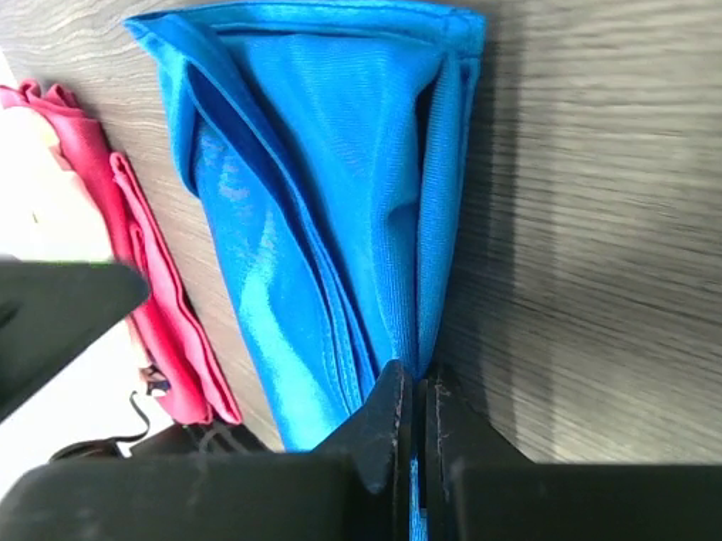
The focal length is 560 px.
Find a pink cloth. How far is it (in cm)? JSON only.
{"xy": [171, 332], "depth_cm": 42.5}
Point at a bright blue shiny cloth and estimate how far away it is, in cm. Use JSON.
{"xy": [320, 111], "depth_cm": 14.9}
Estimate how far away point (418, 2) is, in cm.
11.7
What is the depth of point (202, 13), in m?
0.171
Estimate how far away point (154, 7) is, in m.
0.226
